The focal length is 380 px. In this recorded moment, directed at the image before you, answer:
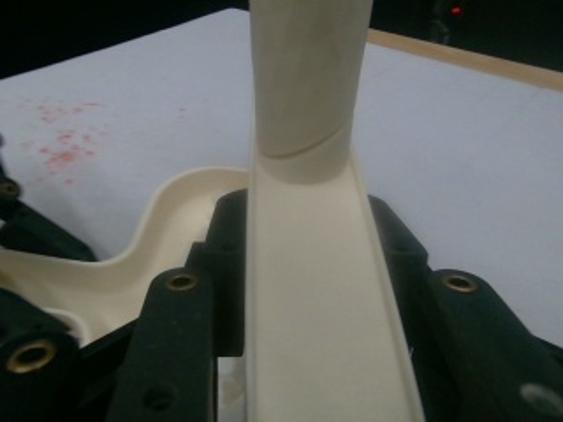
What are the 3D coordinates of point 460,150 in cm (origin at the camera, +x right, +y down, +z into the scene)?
(12.3, -4.2, 26.7)

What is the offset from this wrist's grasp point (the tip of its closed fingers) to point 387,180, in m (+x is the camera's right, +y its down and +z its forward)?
(0.062, -0.028, 0.130)

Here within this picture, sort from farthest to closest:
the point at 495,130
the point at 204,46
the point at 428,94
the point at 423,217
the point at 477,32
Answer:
1. the point at 477,32
2. the point at 204,46
3. the point at 428,94
4. the point at 495,130
5. the point at 423,217

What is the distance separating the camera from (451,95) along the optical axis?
32.8 centimetres

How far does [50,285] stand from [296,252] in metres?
0.144

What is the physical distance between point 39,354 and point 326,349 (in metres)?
0.047

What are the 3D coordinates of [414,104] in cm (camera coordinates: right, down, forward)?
(10.9, -8.7, 31.7)

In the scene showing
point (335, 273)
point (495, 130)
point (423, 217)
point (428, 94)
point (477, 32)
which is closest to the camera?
point (335, 273)

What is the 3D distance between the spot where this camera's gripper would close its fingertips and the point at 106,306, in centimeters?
11.1

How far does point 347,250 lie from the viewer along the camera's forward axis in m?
0.083

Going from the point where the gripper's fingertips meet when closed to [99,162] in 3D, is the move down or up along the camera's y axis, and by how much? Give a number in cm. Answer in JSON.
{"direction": "up", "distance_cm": 4.2}

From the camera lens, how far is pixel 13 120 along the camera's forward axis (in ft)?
0.987

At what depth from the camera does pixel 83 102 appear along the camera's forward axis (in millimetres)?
323

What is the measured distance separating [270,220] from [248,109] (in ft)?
0.781

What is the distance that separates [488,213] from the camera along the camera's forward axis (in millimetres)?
220

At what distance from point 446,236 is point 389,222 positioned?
12.8 cm

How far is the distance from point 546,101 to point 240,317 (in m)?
0.347

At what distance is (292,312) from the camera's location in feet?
0.236

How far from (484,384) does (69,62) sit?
455mm

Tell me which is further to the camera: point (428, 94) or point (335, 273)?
point (428, 94)

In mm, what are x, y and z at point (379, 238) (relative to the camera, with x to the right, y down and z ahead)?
(23, 6, 90)

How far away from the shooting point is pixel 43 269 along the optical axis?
6.72 inches

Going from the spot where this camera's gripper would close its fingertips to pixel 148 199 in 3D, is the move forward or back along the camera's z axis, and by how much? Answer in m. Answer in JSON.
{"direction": "forward", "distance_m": 0.117}

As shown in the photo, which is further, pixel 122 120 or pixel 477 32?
pixel 477 32

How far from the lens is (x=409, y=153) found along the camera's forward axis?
264 millimetres

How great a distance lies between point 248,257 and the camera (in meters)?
0.081

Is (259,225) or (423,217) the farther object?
(423,217)
